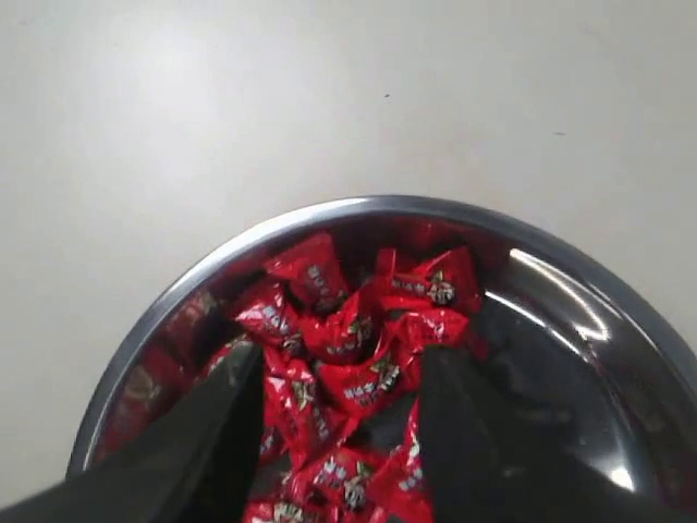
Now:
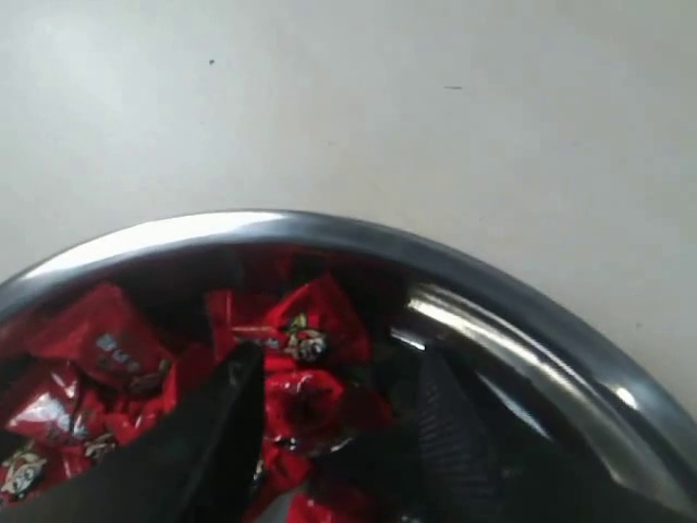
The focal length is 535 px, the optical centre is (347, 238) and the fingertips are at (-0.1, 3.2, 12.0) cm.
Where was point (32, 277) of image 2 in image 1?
[277, 221]
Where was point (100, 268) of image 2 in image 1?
[322, 221]
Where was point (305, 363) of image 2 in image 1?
[438, 305]
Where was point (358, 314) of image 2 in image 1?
[476, 278]
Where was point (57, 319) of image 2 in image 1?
[286, 252]
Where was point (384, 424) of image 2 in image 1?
[483, 355]
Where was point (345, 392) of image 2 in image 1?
[468, 323]
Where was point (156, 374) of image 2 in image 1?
[334, 299]
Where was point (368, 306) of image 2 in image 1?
[483, 273]
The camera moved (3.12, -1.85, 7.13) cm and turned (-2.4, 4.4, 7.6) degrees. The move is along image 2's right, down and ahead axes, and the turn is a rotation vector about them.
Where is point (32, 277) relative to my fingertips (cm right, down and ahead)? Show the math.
Match in image 1: (277, 221)
Lens distortion: small
Without the rotation = (277, 221) rotated by (2.4, -4.4, -7.6) degrees = (231, 211)
Shift in x = 231 - 32 = 199 px
Pixels from centre = 231 - 347 = -116 px
Depth = (focal length * move right - pixels from centre * move ahead) / shift = (535 * 3.12 - (-116) * 7.13) / 199 = (1669.2 - (-827.08)) / 199 = 2496.28 / 199 = 12.5 cm
Right of the camera = (x - centre x) * depth / focal length = (32 - 347) * 12.5 / 535 = -7.4 cm
Down from the camera = (y - centre y) * depth / focal length = (277 - 238) * 12.5 / 535 = 0.9 cm
Offset = (right, down, depth) - fingertips = (-7.4, 0.9, 12.5) - (-0.1, 3.2, 12.0) = (-7.3, -2.3, 0.5) cm
Between the fingers? no
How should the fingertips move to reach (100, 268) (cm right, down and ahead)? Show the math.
Match in image 1: (322, 221)
Lens distortion: small
Without the rotation = (322, 221) rotated by (2.4, -4.4, -7.6) degrees = (277, 205)
Shift in x = 277 - 100 = 177 px
Pixels from centre = 277 - 347 = -70 px
Depth = (focal length * move right - pixels from centre * move ahead) / shift = (535 * 3.12 - (-70) * 7.13) / 177 = (1669.2 - (-499.1)) / 177 = 2168.3 / 177 = 12.3 cm
Right of the camera = (x - centre x) * depth / focal length = (100 - 347) * 12.3 / 535 = -5.7 cm
Down from the camera = (y - centre y) * depth / focal length = (268 - 238) * 12.3 / 535 = 0.7 cm
Offset = (right, down, depth) - fingertips = (-5.7, 0.7, 12.3) - (-0.1, 3.2, 12.0) = (-5.6, -2.5, 0.3) cm
Between the fingers? no
